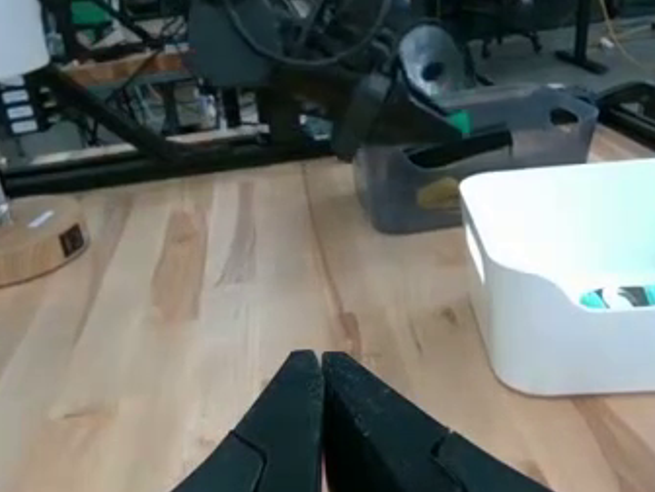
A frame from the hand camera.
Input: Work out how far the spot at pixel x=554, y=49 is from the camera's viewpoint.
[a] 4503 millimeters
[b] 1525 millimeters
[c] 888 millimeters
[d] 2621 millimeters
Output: [a]
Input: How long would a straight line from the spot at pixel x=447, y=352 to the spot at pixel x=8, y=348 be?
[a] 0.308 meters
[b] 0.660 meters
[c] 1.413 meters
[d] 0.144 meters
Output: [a]
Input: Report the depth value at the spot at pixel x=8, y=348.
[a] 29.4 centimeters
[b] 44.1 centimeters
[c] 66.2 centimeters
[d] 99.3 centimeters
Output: [b]
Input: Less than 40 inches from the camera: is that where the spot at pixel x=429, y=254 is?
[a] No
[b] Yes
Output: [b]
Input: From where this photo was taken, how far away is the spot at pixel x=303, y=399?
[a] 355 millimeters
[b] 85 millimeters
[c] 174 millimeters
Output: [b]
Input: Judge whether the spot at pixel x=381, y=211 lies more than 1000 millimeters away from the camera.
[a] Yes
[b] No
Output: [b]
